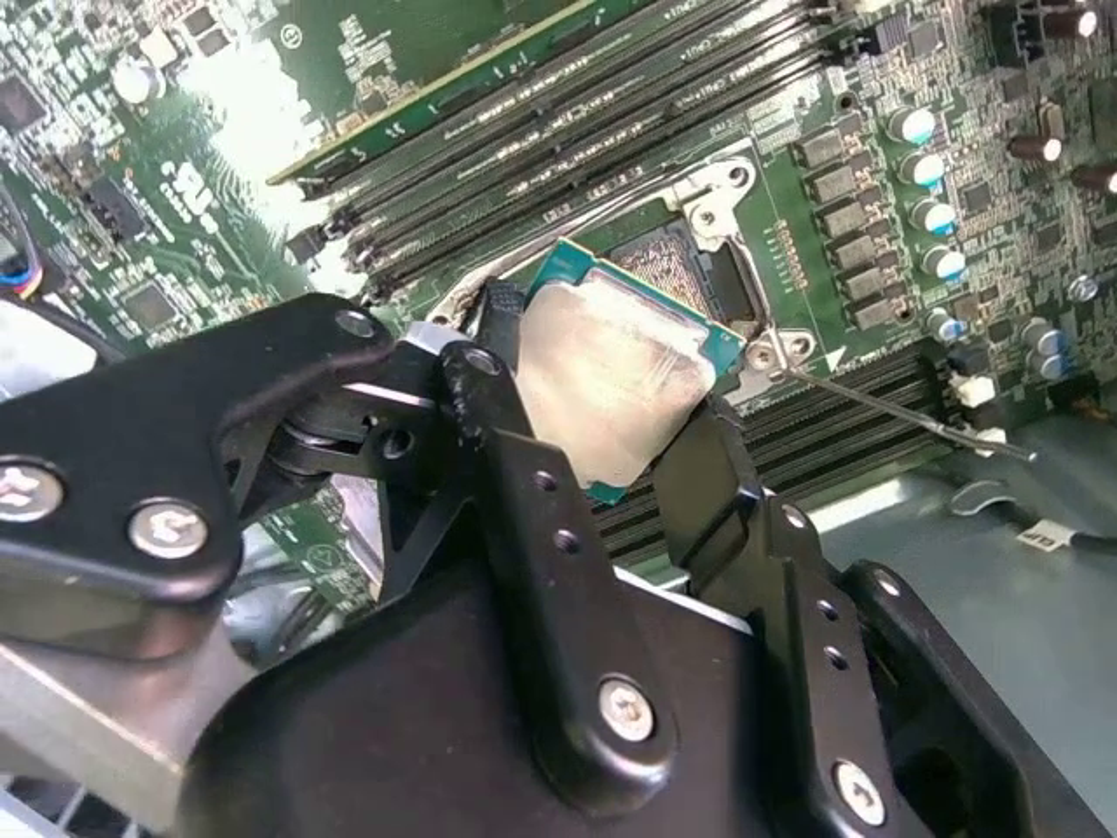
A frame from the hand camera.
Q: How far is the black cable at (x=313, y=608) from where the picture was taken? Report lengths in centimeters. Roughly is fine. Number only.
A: 28
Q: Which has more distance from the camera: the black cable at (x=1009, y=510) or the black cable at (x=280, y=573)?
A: black cable at (x=280, y=573)
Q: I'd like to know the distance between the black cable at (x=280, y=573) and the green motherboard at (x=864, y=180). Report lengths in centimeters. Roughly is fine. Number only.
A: 25
